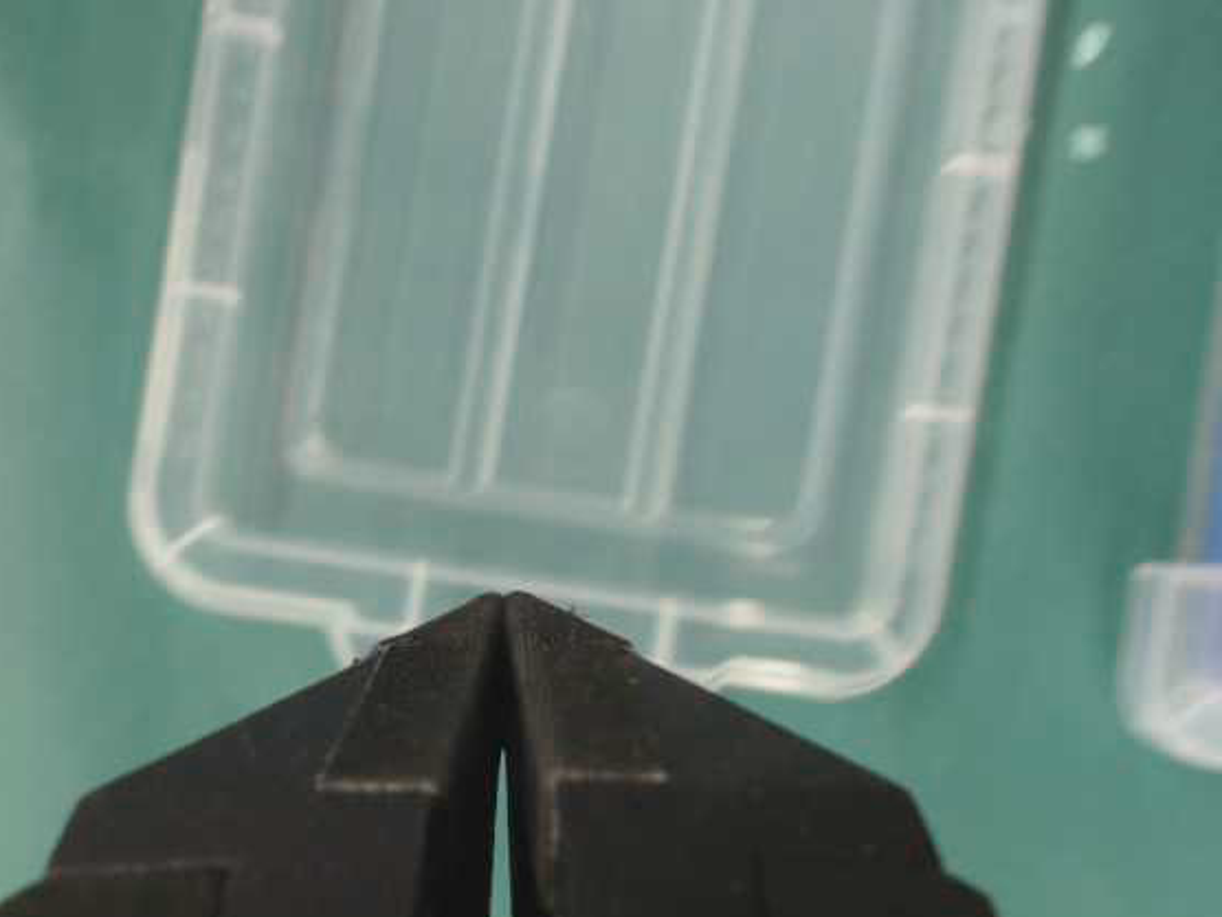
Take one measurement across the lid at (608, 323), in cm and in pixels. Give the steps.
Physical span ≈ 19.1 cm
Edges: (163, 289), (984, 352)
Span in pixels = sqrt((984 - 163)^2 + (352 - 289)^2) = 823 px
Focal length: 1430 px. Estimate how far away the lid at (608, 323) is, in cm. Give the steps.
Distance = focal length * physical span / span in pixels = 1430 * 19.1 / 823 = 33.2 cm
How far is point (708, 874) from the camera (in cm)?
8.0
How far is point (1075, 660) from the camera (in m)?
0.34
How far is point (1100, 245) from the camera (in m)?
0.34
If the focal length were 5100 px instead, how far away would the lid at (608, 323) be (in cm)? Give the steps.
Distance = focal length * physical span / span in pixels = 5100 * 19.1 / 823 = 118.4 cm
